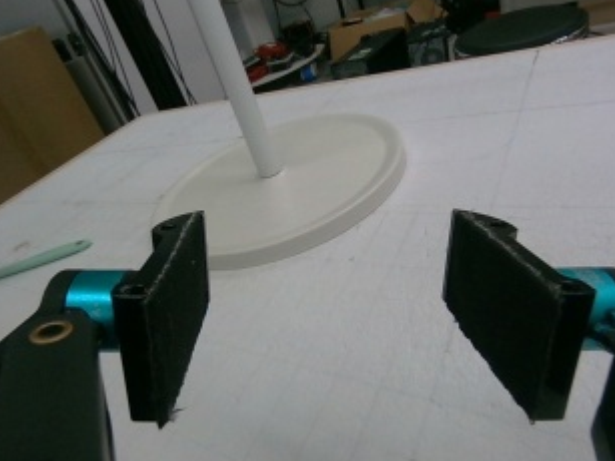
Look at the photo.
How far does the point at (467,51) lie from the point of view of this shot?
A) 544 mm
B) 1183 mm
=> B)
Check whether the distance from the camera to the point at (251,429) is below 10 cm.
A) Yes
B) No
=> B)
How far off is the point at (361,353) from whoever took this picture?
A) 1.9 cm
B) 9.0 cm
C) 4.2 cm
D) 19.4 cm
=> D)
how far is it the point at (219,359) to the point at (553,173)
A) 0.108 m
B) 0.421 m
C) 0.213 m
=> C)
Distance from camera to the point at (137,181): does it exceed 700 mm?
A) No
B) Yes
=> A)
